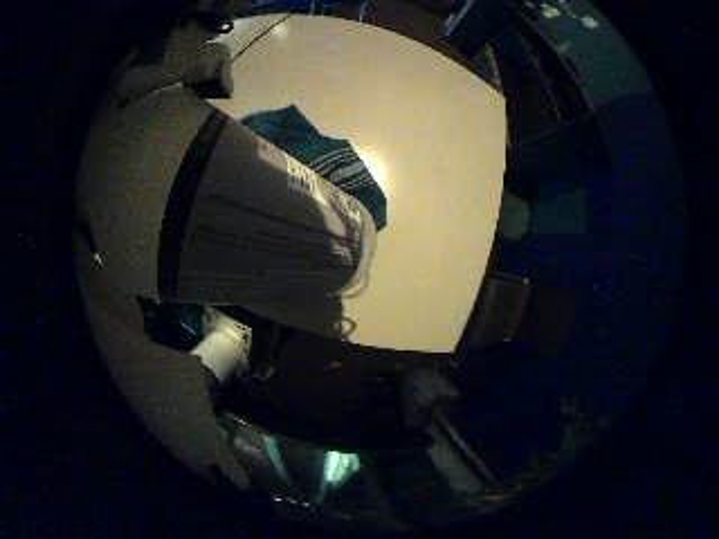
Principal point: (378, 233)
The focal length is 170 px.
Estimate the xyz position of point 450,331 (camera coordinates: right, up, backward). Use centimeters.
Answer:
(16.2, -24.4, -33.5)

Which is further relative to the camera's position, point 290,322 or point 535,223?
point 535,223

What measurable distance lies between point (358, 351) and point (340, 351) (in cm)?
14.6

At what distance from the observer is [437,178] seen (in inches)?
13.39

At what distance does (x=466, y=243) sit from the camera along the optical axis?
0.35m

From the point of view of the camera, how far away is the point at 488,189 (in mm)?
377

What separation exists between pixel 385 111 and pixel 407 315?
42.8 cm

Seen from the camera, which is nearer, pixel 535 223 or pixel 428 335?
pixel 428 335

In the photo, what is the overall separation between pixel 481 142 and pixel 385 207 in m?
0.34

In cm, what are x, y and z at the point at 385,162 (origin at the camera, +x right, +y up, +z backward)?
(0.9, 12.2, -31.5)

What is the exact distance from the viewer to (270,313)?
251 millimetres

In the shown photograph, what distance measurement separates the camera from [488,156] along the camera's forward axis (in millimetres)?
385

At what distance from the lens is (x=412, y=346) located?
312 millimetres

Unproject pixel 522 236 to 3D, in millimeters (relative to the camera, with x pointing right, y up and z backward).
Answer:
(1052, -81, -1022)

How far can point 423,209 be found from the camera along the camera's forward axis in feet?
1.08

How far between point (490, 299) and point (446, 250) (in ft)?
2.38

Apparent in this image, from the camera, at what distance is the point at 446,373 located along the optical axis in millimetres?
1146

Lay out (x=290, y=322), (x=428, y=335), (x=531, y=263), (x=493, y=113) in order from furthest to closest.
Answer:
(x=531, y=263) > (x=493, y=113) > (x=428, y=335) > (x=290, y=322)

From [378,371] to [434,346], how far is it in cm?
132.8

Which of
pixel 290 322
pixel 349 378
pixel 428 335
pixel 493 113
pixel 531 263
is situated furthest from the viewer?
pixel 349 378

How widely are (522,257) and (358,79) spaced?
1.51m

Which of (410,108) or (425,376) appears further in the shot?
(425,376)

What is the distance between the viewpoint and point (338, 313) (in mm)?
281
